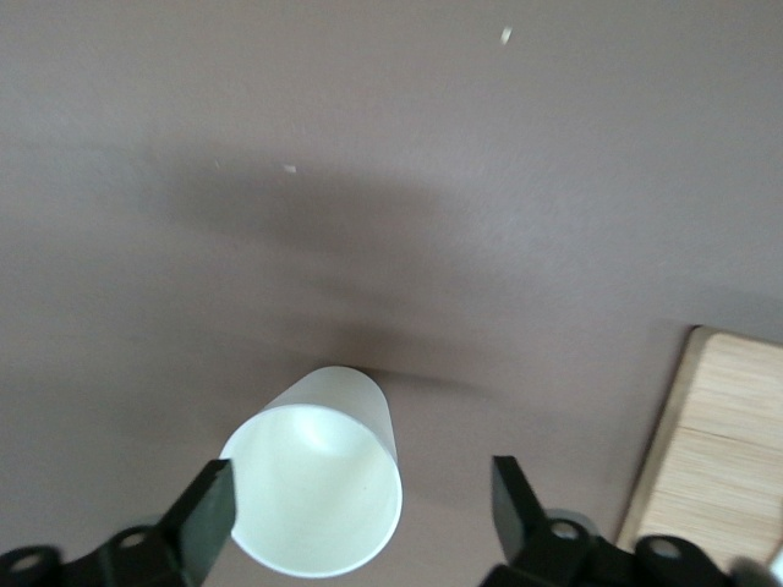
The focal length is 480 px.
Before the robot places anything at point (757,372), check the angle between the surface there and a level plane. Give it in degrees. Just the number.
1
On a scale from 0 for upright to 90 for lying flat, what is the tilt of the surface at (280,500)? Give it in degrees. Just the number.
13
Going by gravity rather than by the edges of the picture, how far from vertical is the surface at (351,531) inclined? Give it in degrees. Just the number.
12
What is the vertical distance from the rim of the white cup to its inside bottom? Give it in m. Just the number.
0.077
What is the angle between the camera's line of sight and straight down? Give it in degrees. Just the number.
9
